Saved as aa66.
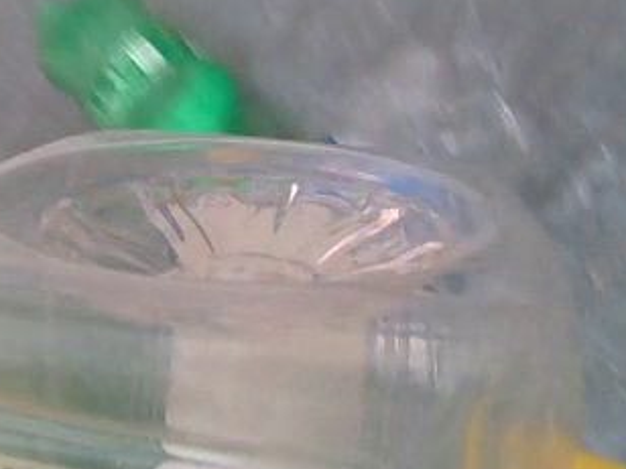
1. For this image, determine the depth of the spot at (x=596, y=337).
29.3 cm
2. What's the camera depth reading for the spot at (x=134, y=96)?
33.3 cm
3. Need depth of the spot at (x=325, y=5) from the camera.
36.7 cm
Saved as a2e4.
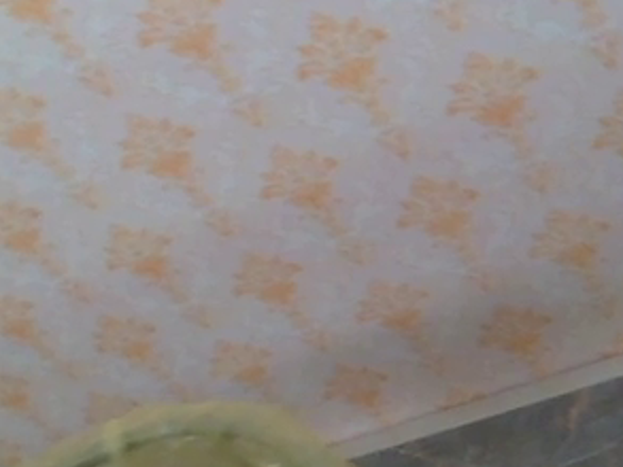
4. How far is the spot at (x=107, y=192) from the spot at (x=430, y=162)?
22.5 cm
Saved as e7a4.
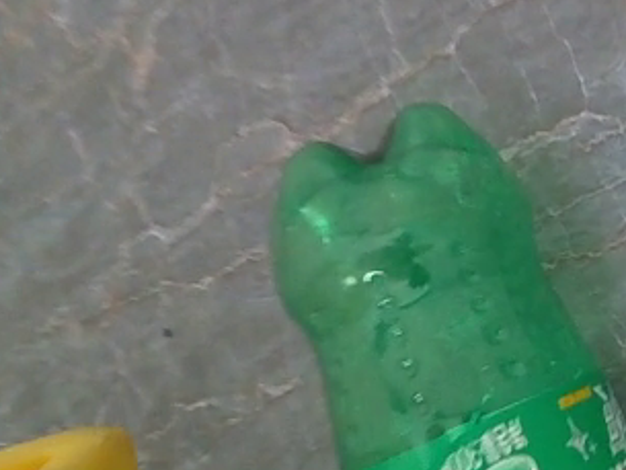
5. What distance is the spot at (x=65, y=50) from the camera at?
31.3 cm
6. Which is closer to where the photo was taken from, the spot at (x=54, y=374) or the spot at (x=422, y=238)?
the spot at (x=422, y=238)
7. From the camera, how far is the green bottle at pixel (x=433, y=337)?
16.0 cm
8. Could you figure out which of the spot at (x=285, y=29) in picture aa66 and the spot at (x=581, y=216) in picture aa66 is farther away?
the spot at (x=285, y=29) in picture aa66
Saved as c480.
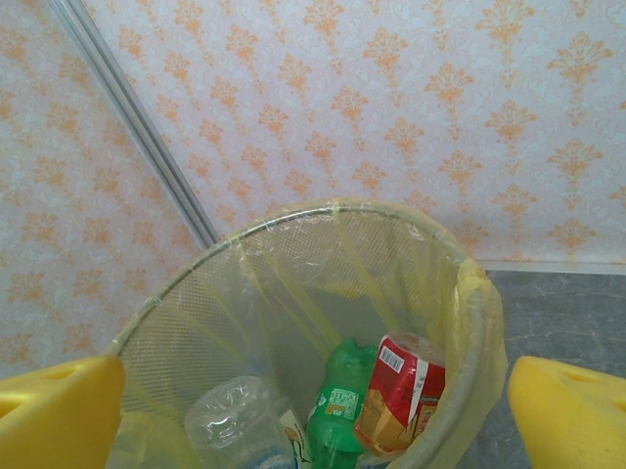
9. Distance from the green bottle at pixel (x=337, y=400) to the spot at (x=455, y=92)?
40.5 cm
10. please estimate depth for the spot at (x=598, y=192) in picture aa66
30.1 cm
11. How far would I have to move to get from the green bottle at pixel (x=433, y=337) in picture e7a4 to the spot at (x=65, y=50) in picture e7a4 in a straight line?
21.3 cm
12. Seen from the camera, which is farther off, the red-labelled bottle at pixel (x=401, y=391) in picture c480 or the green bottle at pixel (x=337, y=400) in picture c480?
the green bottle
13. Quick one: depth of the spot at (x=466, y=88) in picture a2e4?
50.6 cm
